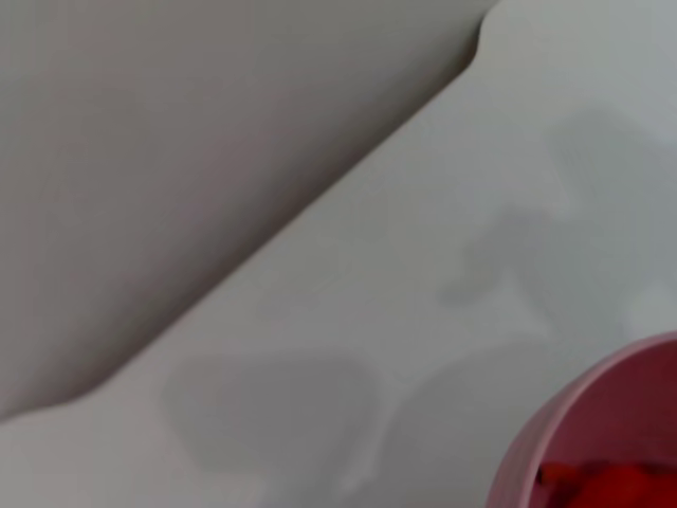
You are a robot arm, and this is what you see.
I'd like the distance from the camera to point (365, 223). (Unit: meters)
0.368 m
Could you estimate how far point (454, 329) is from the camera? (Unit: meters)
0.330 m
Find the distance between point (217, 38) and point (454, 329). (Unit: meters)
0.181 m
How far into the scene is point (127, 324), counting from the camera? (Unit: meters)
0.358 m
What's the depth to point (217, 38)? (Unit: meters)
0.287 m
